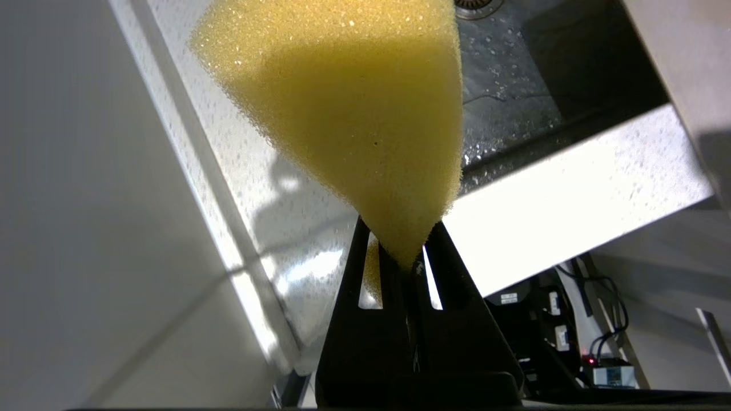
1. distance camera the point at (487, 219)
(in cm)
Roughly 36.0 cm
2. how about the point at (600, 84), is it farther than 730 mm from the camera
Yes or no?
No
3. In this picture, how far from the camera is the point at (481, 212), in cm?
Roughly 36.0 cm
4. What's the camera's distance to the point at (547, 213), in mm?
Roughly 360 mm
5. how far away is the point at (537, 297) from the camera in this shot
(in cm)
Roughly 108.0 cm
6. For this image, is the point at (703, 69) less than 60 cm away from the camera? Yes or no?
Yes
